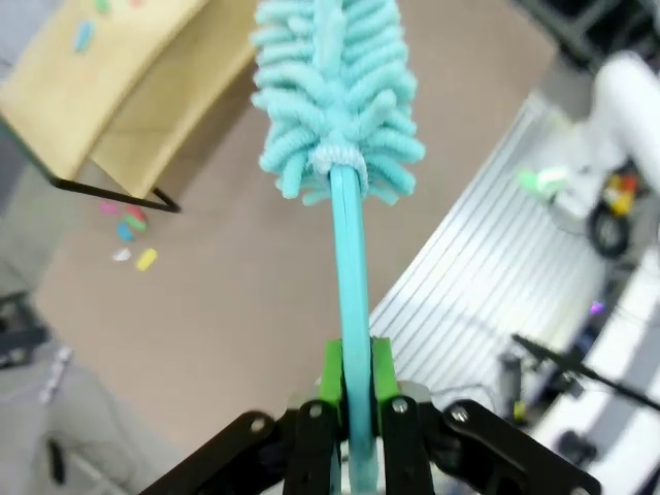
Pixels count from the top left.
the point at (625,316) camera distance (centimetres): 71.3
the point at (111,436) depth value (centimetres): 153.6
dist the shelf located at (104,93) to the point at (581,105) (centimetres): 206.2
the shelf located at (104,93) or the point at (581,105) in front: shelf located at (104,93)
camera-to-point at (87,191) distance (centimetres): 35.2
distance camera to the point at (249,345) (centimetres): 66.4
depth of the point at (568,306) (centimetres): 81.9
range to the point at (602,365) (centimetres): 71.0
